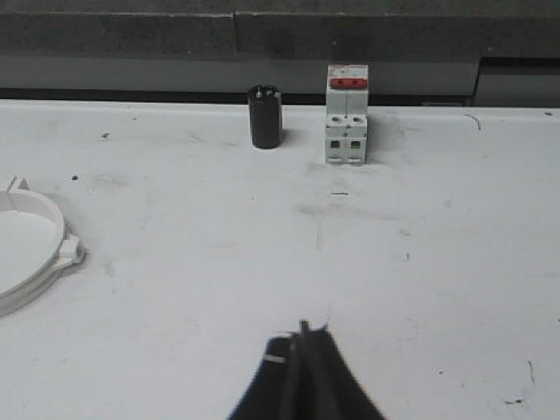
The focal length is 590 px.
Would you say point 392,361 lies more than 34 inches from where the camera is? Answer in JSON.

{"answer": false}

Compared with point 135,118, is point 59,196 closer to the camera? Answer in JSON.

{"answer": true}

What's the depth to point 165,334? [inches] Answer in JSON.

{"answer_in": 15.8}

